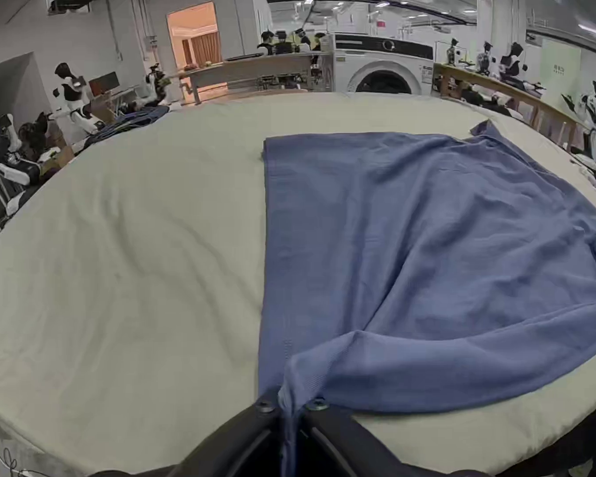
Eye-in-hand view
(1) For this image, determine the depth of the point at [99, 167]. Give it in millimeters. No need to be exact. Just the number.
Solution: 468
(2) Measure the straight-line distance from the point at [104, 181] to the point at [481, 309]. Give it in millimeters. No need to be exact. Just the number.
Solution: 591
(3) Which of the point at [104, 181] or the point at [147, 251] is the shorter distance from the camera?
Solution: point at [147, 251]
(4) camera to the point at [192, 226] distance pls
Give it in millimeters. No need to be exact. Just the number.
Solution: 254
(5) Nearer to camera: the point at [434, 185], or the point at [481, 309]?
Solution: point at [481, 309]
